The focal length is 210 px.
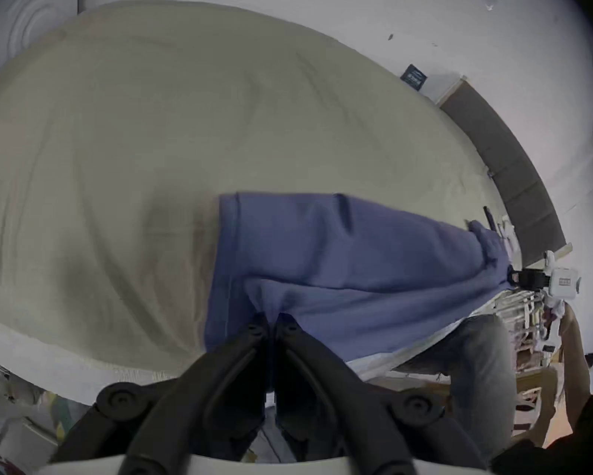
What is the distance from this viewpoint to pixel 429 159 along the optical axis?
0.400m

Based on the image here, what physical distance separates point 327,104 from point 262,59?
0.463 feet

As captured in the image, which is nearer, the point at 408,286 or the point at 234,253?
the point at 234,253

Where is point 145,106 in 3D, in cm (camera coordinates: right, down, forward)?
(-14.9, -13.2, 14.7)

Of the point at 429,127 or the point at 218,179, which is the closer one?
the point at 218,179

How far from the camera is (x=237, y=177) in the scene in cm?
16.7

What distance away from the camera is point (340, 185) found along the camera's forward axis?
21.8cm

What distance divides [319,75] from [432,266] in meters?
0.375

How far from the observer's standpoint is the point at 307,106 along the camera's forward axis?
257mm

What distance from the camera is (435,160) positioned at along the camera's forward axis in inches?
16.75

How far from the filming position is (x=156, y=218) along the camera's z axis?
0.125 meters

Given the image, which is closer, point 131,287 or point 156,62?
point 131,287

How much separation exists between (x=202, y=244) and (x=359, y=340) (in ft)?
0.489

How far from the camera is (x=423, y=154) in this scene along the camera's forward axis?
1.280ft

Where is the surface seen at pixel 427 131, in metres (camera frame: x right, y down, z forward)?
(0.401, -0.308, 0.507)

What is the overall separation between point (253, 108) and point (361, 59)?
0.857 metres

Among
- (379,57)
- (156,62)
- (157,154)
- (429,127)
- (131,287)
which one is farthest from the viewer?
(379,57)

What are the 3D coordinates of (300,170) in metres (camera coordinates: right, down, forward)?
(0.005, -0.065, 0.200)

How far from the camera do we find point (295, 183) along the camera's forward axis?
0.191 metres

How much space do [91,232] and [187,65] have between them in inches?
9.86

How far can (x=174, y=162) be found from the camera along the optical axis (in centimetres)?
14.5

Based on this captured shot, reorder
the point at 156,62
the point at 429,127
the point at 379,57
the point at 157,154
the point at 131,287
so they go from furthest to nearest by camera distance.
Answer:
the point at 379,57 > the point at 429,127 > the point at 156,62 > the point at 157,154 > the point at 131,287

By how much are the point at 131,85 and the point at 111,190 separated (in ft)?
0.496
